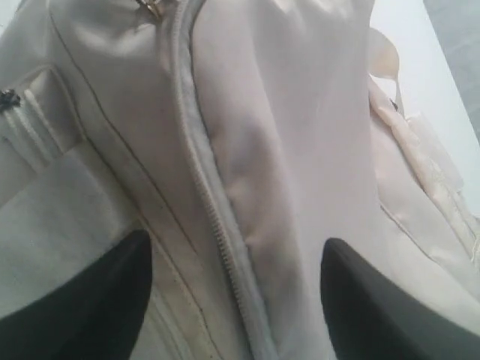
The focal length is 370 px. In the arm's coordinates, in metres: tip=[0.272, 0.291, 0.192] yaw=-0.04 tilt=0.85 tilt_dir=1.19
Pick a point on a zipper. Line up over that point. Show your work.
Zipper: pixel (210, 202)
Spot straight below the gripper: (237, 263)
Error right in the picture ~ -0.011 m
Error up in the picture ~ 0.019 m
Picture right, in the arm's axes = (cos(yaw), sin(yaw)) = (cos(-0.04), sin(-0.04)) = (0.999, -0.040)
Picture up, in the arm's axes = (-sin(yaw), cos(yaw)) = (0.040, 0.999)
Move = error right * picture right + error up * picture up = -0.011 * (0.999, -0.040) + 0.019 * (0.040, 0.999) = (-0.010, 0.019) m
Goal = tip + move = (0.272, 0.291) + (-0.010, 0.019) = (0.262, 0.310) m
Distance to move = sqrt((-0.010)**2 + 0.019**2) = 0.021 m
Lined up already (within 0.02 m)? 0.021 >= 0.02, so no
